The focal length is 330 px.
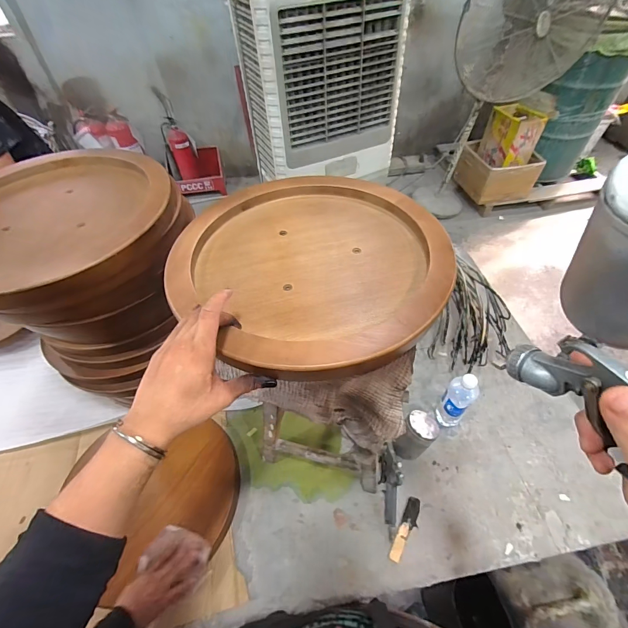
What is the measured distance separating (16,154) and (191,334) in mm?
1125

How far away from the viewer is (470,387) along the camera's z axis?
2.523 feet

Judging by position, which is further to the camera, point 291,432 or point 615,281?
point 291,432

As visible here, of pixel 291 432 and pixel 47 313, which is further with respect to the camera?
pixel 291 432

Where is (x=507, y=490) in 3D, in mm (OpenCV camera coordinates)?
(483, 442, 823)

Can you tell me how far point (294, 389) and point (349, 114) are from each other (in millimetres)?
1765

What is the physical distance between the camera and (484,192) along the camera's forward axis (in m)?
2.375

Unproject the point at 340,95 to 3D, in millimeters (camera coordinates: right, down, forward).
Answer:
(133, -1119, 1685)

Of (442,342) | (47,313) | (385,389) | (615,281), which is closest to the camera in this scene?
(615,281)

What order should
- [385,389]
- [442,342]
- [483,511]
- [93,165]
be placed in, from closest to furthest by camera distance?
[385,389] < [93,165] < [483,511] < [442,342]

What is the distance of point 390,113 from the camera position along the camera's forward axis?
185.7cm

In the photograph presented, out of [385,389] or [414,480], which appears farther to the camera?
[414,480]

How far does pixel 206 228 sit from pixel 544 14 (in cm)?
203.1

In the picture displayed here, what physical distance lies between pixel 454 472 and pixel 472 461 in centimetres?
6.4

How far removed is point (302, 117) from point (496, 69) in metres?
1.190

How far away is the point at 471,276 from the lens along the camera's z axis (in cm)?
109.3

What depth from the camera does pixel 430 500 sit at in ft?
2.600

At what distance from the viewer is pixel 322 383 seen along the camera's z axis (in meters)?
0.436

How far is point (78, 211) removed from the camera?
2.007 feet

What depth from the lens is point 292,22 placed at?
4.505 feet

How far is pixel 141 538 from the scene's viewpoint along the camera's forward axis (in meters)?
0.718

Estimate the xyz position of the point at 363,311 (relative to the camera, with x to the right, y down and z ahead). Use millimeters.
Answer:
(67, -4, 441)

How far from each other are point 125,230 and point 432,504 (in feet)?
2.878
